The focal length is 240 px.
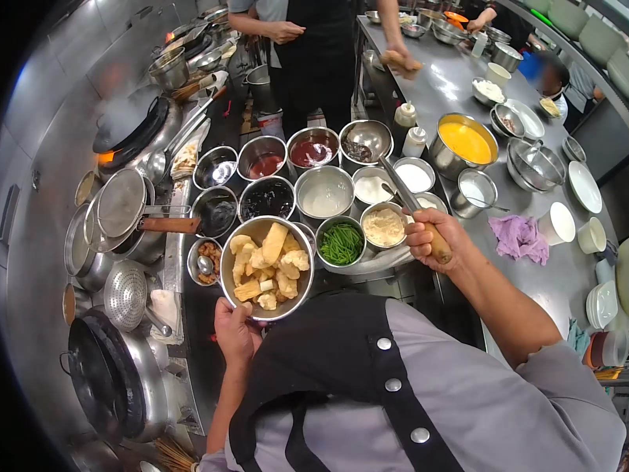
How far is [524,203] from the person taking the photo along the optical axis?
0.568m

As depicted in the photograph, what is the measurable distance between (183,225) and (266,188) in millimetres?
259

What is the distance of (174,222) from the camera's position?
48.4 cm

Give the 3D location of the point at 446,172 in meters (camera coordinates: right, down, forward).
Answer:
(0.367, -0.182, 0.593)

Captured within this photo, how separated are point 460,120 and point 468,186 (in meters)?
0.208

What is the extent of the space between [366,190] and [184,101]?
3.602 feet

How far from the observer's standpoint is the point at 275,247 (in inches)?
15.41

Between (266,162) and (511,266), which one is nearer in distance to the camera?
(511,266)

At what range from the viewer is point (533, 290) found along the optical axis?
475 mm

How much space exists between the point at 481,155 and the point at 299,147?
526 millimetres

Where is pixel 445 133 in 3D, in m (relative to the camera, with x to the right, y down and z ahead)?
(0.359, -0.295, 0.569)

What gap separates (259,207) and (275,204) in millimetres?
44

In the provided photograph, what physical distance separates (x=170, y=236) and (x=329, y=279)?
744mm

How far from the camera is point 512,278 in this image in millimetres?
499

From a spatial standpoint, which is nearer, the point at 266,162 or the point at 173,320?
the point at 173,320

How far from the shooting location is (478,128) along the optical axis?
0.540 meters

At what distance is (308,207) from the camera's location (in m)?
0.662

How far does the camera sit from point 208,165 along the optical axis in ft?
2.279

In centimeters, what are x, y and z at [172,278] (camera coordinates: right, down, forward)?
(-44.2, 12.8, 64.4)

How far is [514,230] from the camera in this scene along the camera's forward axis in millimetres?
495
